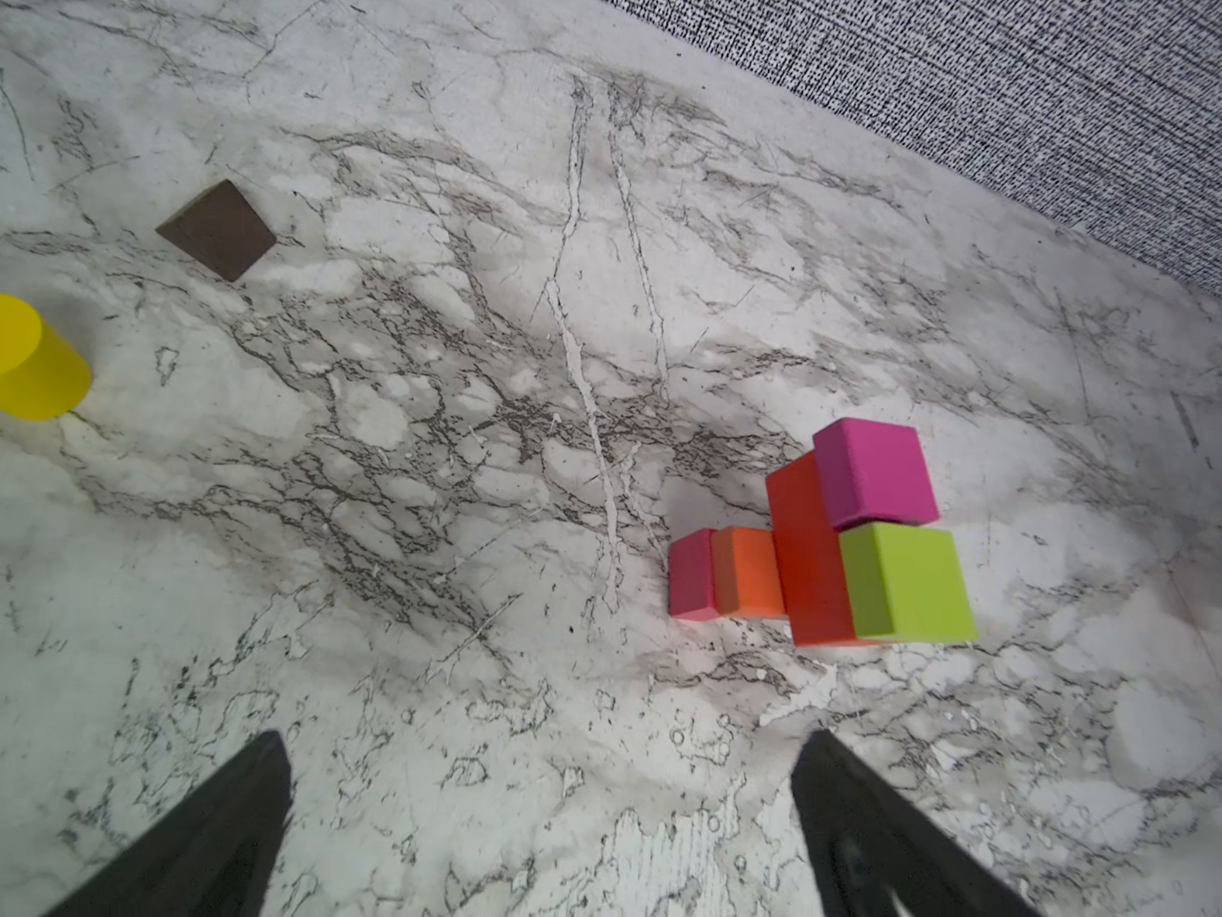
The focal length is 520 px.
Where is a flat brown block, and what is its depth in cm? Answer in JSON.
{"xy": [216, 228], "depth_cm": 21.7}
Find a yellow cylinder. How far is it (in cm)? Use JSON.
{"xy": [9, 357], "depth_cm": 16.5}
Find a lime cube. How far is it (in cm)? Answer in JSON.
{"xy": [908, 582], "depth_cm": 14.9}
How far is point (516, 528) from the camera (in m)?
0.220
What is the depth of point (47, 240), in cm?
21.1
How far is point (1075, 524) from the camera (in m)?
0.308
